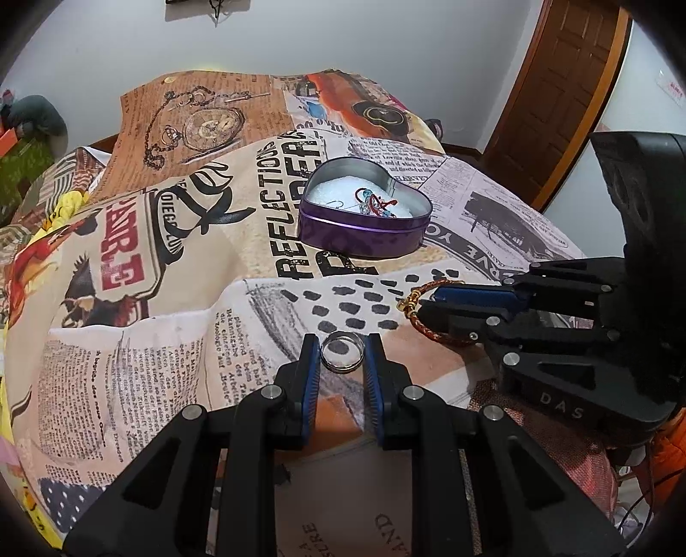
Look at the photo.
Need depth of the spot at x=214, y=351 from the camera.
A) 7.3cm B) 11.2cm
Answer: B
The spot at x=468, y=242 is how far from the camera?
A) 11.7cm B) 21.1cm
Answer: B
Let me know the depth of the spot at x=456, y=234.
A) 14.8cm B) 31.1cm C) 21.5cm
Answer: C
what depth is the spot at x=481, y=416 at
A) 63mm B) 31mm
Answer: A
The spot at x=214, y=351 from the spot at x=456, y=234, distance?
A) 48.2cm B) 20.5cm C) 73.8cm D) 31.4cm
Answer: B
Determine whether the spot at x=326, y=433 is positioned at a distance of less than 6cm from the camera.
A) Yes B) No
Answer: B
